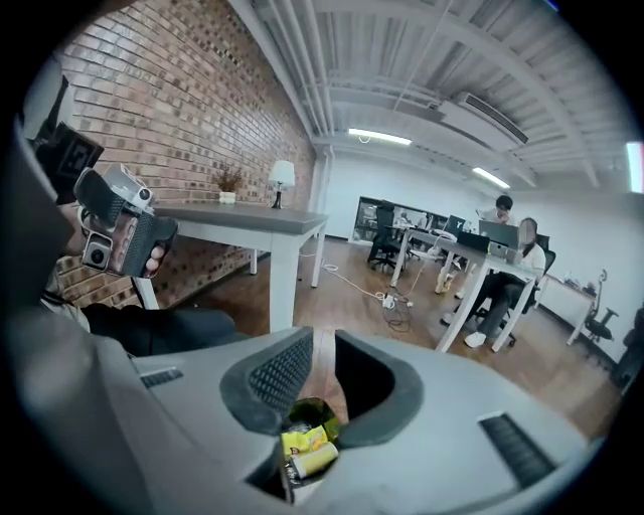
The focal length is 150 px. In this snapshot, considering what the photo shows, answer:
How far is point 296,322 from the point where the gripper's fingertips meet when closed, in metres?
1.030

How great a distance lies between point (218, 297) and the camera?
3.584 feet

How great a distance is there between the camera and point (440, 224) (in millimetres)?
3744

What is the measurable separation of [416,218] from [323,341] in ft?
14.053

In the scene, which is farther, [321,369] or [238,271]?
[238,271]

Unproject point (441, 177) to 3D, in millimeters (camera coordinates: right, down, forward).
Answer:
(3366, -2219, 3371)

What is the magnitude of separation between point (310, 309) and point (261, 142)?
1775mm

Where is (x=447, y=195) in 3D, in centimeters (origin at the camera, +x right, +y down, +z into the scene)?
(357.8, -172.7, 346.2)

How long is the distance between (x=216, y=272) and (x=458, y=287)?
3.455 metres

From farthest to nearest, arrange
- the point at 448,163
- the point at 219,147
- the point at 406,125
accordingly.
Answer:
the point at 448,163 > the point at 406,125 > the point at 219,147

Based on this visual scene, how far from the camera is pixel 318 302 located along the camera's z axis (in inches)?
51.72

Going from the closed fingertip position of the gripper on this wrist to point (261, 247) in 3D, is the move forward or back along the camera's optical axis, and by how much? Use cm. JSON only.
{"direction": "forward", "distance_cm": 20.5}

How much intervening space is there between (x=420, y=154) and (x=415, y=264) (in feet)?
8.640

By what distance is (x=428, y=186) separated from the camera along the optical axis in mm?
3519

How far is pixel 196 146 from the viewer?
69.2 cm

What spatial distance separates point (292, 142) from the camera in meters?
2.122

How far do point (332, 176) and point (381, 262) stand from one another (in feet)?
8.925

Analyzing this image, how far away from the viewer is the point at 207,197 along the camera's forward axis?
3.075ft

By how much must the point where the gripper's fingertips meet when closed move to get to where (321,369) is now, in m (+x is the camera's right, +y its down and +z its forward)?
(0.004, 0.551, 0.592)

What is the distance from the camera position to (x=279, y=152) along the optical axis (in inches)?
71.78

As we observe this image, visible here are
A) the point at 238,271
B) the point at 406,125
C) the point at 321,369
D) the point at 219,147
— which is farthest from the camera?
the point at 406,125

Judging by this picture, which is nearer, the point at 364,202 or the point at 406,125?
the point at 406,125

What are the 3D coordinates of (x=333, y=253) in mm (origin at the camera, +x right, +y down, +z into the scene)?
(218, -38, 2862)

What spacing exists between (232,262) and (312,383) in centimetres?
130.4

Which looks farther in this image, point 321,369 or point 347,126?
point 347,126

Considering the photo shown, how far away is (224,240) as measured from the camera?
12.20 inches

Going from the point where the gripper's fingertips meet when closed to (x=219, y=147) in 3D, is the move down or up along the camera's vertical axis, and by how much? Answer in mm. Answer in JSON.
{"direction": "up", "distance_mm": 882}
